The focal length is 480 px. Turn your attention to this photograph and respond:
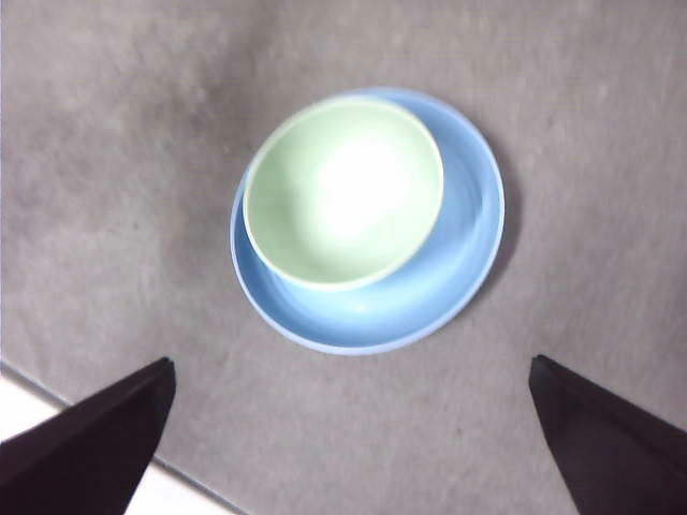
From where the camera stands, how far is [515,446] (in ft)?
0.974

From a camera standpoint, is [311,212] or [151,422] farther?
[311,212]

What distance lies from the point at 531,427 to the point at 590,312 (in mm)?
81

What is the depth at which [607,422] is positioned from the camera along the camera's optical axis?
89 mm

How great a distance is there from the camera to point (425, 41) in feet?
1.313

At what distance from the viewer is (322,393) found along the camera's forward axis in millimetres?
338

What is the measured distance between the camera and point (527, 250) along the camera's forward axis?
330 mm

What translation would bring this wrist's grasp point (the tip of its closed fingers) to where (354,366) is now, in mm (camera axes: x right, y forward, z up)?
(1, 215, -47)

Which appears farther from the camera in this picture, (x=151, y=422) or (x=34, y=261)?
(x=34, y=261)

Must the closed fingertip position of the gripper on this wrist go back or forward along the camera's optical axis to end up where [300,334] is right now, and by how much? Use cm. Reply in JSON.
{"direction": "forward", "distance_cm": 20.9}

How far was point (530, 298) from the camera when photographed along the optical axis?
0.320m

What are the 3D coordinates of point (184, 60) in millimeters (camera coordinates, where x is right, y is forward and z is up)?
(-161, 467, 188)

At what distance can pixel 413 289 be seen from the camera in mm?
338

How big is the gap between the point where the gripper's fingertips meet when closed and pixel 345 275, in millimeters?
200

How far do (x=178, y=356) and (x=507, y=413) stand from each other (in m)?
0.243

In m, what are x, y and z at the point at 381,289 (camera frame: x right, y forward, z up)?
(0.021, 0.345, -0.024)

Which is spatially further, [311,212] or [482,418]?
[311,212]

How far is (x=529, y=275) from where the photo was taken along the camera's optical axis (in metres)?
0.325

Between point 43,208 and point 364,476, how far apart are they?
0.382 metres

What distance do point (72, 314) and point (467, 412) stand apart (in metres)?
0.333

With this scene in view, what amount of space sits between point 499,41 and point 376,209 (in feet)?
0.545

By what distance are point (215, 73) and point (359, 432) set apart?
341mm

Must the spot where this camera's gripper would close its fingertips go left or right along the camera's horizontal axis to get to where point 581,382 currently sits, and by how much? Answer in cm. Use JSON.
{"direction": "right", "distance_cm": 4.8}

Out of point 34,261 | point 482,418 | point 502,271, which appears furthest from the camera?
point 34,261

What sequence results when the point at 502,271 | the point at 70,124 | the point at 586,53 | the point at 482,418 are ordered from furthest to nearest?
the point at 70,124 → the point at 586,53 → the point at 502,271 → the point at 482,418

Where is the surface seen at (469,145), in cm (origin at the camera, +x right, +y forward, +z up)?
(8.3, 34.1, 7.8)

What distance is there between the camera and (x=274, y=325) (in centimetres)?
33.7
